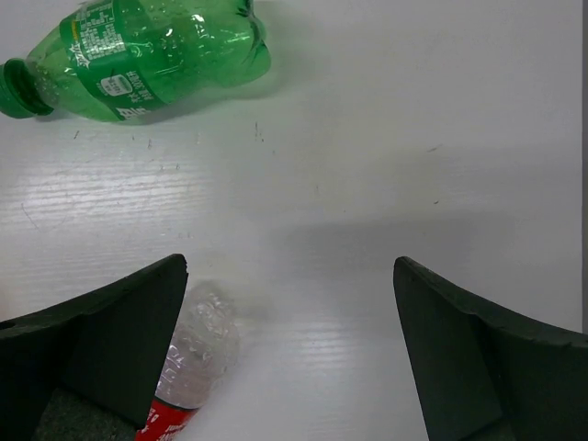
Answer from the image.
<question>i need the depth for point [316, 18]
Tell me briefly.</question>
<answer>Roughly 23.8 centimetres.</answer>
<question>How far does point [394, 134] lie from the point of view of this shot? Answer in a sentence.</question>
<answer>Point [394, 134] sits about 24.7 centimetres away.</answer>
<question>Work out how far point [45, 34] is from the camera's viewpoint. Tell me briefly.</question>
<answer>Somewhere near 22.6 centimetres.</answer>
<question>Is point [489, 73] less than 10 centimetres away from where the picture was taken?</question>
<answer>No.</answer>
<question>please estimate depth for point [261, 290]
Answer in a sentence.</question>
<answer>It's roughly 24.8 centimetres from the lens.</answer>
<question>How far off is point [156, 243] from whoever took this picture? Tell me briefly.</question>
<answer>Roughly 24.0 centimetres.</answer>
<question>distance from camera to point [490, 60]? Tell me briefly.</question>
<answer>24.8 centimetres or so.</answer>
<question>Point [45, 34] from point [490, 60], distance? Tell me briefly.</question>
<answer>approx 29.4 centimetres</answer>
